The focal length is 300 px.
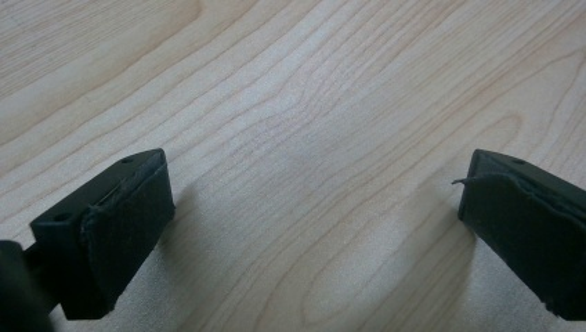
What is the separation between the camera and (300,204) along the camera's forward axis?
0.118 meters

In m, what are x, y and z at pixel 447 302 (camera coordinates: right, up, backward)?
(0.055, -0.048, -0.104)

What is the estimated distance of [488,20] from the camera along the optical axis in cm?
16.1

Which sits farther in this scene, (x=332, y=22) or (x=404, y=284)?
(x=332, y=22)

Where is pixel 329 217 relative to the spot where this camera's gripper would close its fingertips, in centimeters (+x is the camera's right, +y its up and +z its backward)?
(0.4, -1.4, -0.3)

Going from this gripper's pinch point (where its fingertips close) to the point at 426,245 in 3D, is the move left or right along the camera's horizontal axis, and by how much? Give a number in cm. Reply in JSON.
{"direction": "right", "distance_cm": 4.0}

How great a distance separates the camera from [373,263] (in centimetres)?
10.9

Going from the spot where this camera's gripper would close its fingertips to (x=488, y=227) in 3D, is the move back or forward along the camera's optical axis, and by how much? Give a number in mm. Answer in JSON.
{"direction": "back", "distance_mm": 29}

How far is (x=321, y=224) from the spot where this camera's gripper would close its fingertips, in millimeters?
16

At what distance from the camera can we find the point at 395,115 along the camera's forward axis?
0.443 ft

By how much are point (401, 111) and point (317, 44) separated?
0.054m

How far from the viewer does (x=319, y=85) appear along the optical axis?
0.141 m

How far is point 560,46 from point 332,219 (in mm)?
154

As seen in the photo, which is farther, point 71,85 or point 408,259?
point 71,85

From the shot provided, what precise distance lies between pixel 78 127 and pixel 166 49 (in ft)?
0.179

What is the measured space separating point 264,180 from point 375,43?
92 millimetres

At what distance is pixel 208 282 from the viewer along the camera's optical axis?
0.105 m

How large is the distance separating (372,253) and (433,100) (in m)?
0.078

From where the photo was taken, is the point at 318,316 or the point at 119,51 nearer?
the point at 318,316

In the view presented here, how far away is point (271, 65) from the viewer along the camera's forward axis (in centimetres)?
14.4

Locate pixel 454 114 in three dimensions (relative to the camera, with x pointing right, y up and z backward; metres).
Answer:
(0.074, 0.023, -0.136)

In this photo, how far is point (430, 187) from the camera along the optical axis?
0.399ft

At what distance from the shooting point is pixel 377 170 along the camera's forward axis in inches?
4.88

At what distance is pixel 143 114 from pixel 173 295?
78mm

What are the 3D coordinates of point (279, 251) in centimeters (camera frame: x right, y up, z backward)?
(-0.4, -3.2, -11.0)
